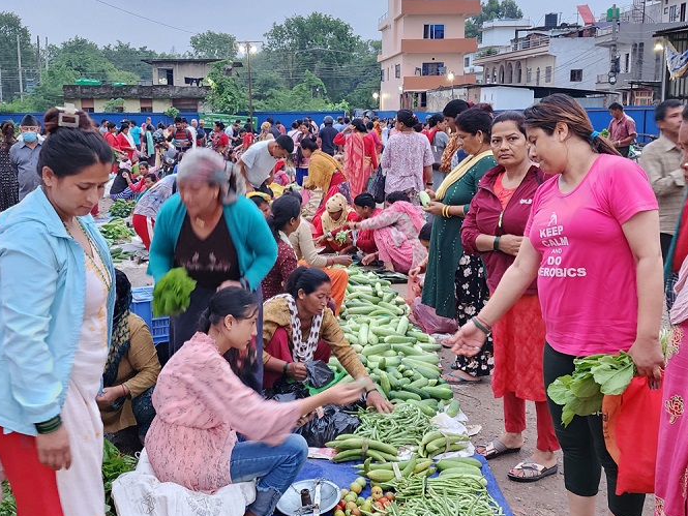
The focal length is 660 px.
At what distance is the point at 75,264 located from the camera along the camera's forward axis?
7.64ft

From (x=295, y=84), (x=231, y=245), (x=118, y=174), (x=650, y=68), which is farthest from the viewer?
(x=295, y=84)

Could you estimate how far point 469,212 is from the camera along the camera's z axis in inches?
182

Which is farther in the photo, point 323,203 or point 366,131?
point 366,131

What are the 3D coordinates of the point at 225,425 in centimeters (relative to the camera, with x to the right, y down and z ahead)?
(-53, 74, 298)

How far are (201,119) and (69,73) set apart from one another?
19655mm

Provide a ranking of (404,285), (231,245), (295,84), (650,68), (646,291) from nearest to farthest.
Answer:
(646,291) → (231,245) → (404,285) → (650,68) → (295,84)

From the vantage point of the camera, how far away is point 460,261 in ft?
17.6

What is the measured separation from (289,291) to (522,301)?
4.87ft

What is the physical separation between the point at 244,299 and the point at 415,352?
3.17 metres

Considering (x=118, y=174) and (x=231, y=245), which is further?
(x=118, y=174)

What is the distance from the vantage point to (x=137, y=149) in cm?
1766

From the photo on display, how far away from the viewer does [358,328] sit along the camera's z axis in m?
6.11

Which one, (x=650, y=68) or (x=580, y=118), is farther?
(x=650, y=68)

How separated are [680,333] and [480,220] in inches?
87.7

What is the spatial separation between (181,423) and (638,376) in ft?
6.13

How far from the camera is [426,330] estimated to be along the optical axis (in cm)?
646

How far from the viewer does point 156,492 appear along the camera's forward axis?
2.84m

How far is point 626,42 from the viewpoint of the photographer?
33629 millimetres

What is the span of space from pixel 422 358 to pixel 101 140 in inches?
150

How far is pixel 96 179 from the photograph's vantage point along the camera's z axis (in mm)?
2347

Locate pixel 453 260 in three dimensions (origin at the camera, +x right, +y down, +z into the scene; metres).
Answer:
(0.91, 0.01, 5.67)

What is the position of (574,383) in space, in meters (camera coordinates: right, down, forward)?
(0.91, 0.49, 2.77)
